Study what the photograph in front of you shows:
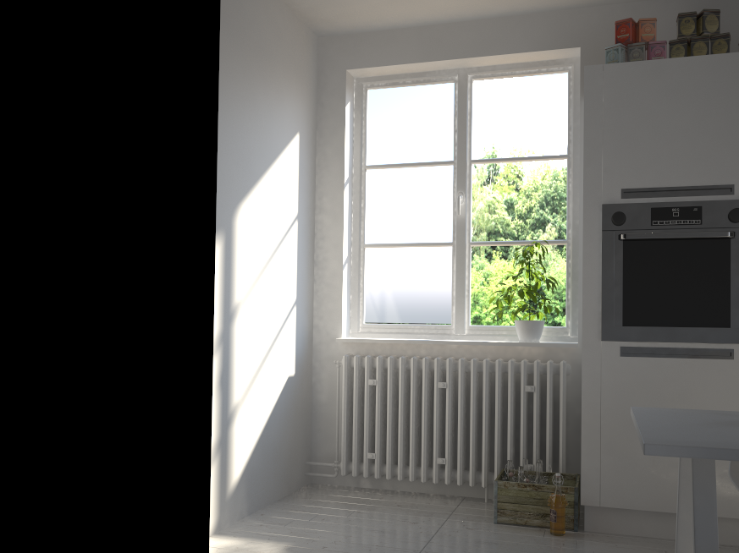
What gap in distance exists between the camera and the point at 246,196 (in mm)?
3502

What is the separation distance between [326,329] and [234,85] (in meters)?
1.50

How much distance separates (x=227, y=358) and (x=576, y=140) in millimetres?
2200

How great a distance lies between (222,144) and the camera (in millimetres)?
3281

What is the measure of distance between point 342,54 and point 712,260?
90.8 inches

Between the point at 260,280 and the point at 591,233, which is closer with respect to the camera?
the point at 591,233

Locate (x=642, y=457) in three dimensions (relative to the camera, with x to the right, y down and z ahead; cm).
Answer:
(119, 79, 326)

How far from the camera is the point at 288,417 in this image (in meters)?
3.95

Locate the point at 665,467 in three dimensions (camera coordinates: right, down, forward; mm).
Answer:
(1275, 822, 3229)

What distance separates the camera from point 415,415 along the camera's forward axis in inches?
155

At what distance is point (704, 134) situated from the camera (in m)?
3.28

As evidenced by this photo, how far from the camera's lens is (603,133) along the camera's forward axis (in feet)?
11.2

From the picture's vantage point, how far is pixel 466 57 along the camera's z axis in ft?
13.6

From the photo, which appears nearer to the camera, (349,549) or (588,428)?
(349,549)

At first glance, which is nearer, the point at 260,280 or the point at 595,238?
the point at 595,238

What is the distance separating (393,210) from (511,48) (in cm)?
109

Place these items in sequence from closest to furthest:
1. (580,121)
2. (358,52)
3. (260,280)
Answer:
(260,280) < (580,121) < (358,52)

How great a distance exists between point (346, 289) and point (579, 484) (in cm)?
165

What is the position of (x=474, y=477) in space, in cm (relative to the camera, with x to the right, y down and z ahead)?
(54, 103, 382)

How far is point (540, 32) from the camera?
13.2 feet

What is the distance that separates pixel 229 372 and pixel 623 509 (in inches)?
72.8

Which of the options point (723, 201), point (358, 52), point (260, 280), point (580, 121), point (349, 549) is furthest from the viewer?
point (358, 52)

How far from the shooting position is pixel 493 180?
12.4m
